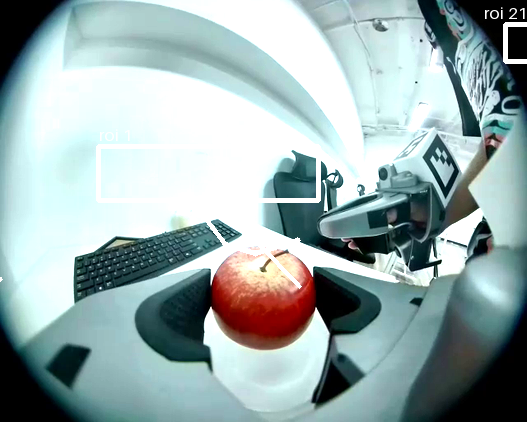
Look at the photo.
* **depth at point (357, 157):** 83 inches.
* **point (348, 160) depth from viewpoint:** 70 inches.
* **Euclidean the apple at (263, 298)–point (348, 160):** 94 inches.
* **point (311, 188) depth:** 32 inches.
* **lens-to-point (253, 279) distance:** 3 inches.
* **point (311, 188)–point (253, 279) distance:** 33 inches.
